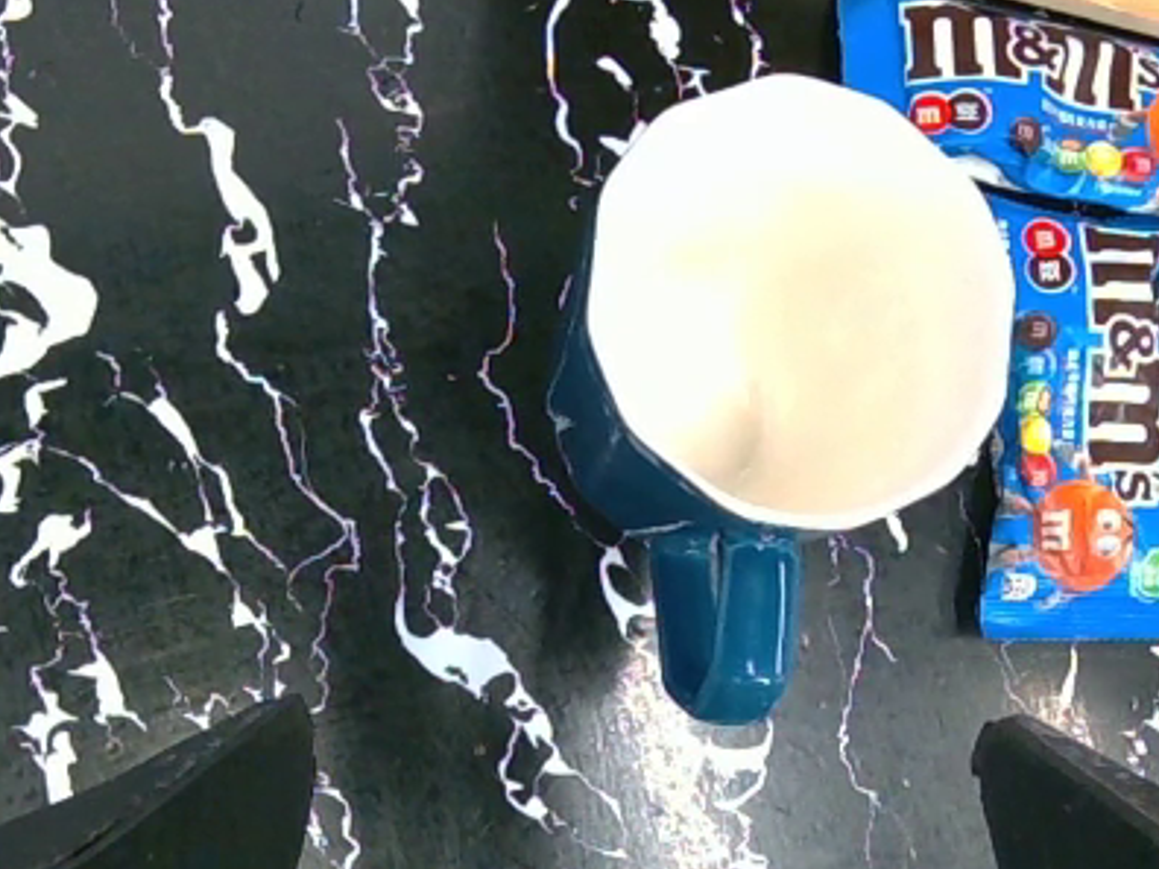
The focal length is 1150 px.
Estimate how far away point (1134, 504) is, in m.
0.324
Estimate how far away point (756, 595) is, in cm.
21.1
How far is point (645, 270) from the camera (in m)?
0.206
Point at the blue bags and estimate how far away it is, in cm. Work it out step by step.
Pixel: (1063, 103)
Opposite edges: (1044, 193), (1081, 31)
Size in the image = √((1081 − 1044)² + (193 − 31)²) = 166 px
Actual size ≈ 5.1 cm
Distance from the camera = focal length × actual size / size in the image = 1150 × 5.1 / 166 = 35.3 cm
